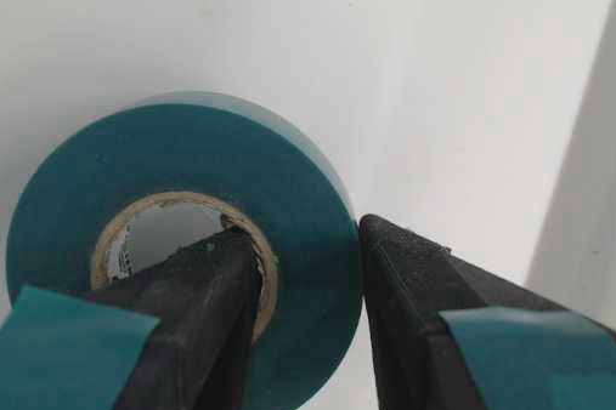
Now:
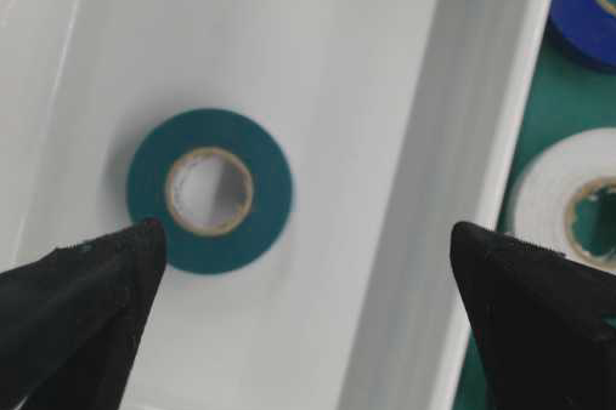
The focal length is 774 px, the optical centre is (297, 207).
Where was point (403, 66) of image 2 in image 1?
[567, 40]
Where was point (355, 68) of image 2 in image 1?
[475, 41]
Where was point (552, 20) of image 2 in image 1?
out of view
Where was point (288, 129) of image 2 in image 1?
[344, 151]
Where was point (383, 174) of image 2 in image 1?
[517, 242]
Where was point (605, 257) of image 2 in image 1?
out of view
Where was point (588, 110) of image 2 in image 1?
out of view
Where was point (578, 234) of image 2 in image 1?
out of view
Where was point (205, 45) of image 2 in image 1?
out of view
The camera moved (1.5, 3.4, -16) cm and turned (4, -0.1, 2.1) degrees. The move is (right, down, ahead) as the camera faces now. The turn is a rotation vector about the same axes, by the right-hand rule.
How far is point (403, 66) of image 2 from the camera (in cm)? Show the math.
In image 1: (567, 40)
Lens distortion: small
Corrected for the turn = (567, 40) rotated by (-4, 0.1, -2.1) degrees = (560, 86)
Disparity in x = 560 − 403 = 157 px
Pixels from centre = 560 − 297 = 263 px
Depth = (focal length × move right − pixels from centre × move ahead) ÷ disparity = (774 × 1.5 − 263 × (-16)) ÷ 157 = (1161 − (-4208)) ÷ 157 = 5369 ÷ 157 = 34.2 cm
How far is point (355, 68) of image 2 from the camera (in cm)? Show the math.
In image 1: (475, 41)
Lens distortion: small
Corrected for the turn = (475, 41) rotated by (-4, 0.1, -2.1) degrees = (469, 90)
Disparity in x = 469 − 355 = 114 px
Pixels from centre = 469 − 297 = 172 px
Depth = (focal length × move right − pixels from centre × move ahead) ÷ disparity = (774 × 1.5 − 172 × (-16)) ÷ 114 = (1161 − (-2752)) ÷ 114 = 3913 ÷ 114 = 34.3 cm
